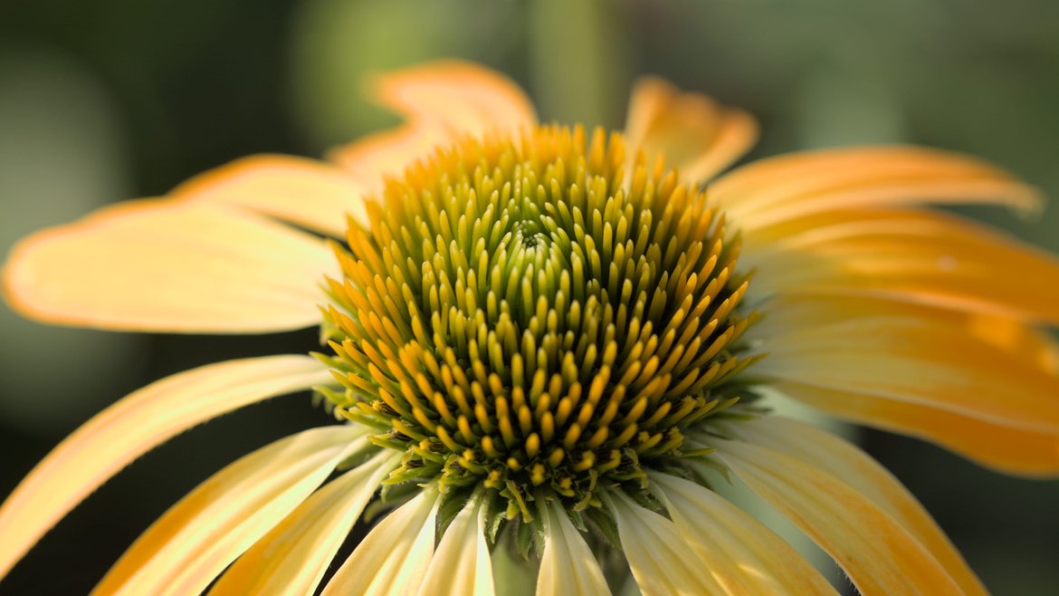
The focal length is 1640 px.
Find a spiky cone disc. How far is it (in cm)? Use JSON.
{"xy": [537, 317], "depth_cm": 11.6}
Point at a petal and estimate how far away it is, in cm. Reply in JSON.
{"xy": [862, 185], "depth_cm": 13.9}
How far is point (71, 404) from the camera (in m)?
0.174
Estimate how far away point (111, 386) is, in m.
0.176
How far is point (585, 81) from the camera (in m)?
0.183
